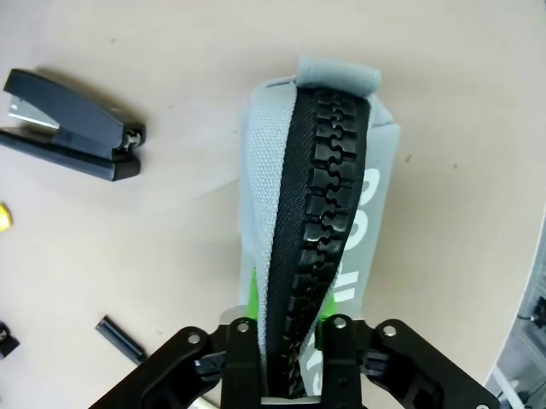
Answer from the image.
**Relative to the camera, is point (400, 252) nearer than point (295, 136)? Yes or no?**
No.

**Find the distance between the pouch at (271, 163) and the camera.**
8.7 centimetres.

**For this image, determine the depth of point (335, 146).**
8.5 centimetres.

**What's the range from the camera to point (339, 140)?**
8.5 centimetres.

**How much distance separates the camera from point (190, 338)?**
9.5 centimetres.

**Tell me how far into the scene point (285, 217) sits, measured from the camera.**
8.7 centimetres.

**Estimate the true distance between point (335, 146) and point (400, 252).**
11.2 centimetres.

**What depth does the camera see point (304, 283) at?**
9.0 centimetres.

